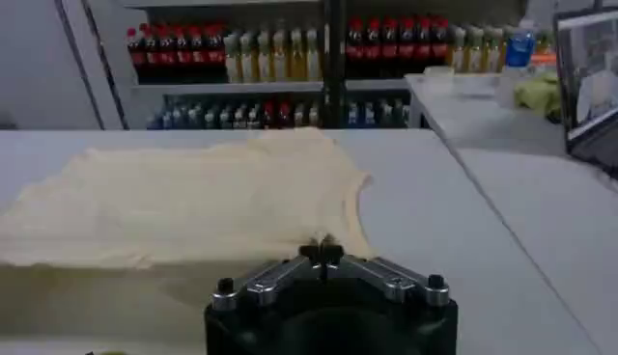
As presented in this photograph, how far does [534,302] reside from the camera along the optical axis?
0.320 metres

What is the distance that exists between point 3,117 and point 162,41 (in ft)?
5.800

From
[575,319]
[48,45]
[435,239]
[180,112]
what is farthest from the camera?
[48,45]

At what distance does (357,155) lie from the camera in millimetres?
620

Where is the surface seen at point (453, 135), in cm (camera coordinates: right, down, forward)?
(30.7, -10.5, 69.7)

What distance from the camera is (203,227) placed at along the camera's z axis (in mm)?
440

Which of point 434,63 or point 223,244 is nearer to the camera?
point 223,244

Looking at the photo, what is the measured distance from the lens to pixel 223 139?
2.333 feet

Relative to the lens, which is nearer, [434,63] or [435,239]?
[435,239]

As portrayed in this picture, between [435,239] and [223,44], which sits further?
[223,44]

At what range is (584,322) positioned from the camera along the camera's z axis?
0.299 metres

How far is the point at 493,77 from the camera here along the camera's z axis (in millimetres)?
1139

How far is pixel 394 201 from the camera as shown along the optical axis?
0.484 m

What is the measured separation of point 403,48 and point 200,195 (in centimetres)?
116.6

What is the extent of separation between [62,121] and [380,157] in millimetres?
2508

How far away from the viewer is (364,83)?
1409 mm

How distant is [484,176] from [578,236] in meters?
0.167

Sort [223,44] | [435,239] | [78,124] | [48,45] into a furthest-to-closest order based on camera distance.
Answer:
[78,124], [48,45], [223,44], [435,239]

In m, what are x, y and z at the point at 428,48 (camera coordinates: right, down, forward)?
(0.486, -0.569, 1.340)

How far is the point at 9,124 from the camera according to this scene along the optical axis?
89.24 inches

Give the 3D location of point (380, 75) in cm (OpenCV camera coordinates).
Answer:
(30.1, -47.8, 141.2)

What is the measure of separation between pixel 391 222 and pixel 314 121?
1124 mm

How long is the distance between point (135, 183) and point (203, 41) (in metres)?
1.045
